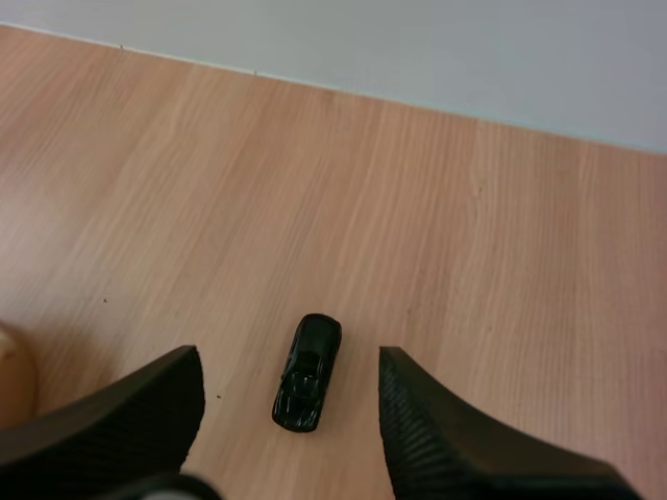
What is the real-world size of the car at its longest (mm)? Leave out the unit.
67
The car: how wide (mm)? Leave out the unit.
27
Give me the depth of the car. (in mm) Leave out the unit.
230
